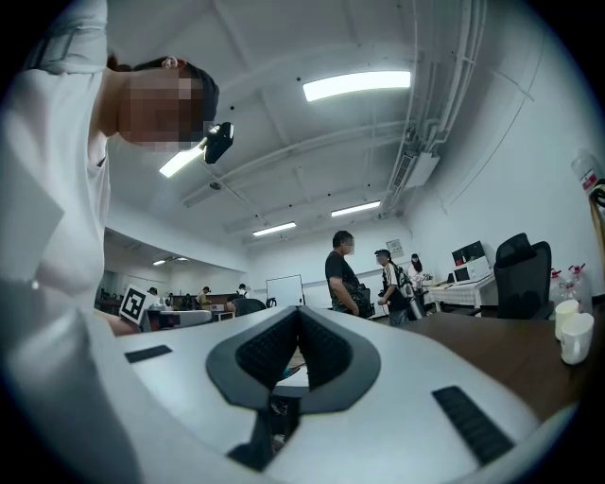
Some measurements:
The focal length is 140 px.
**Question:** ok so the surface at 226,164 and the surface at 415,226, which one is further away from the camera in this shot
**Answer:** the surface at 415,226

**Question:** ok so the surface at 311,190 and the surface at 241,175, which one is further away from the camera in this shot
**Answer:** the surface at 311,190

**Question:** ok so the surface at 267,154 and the surface at 285,190, which one is further away from the camera in this shot
**Answer:** the surface at 285,190

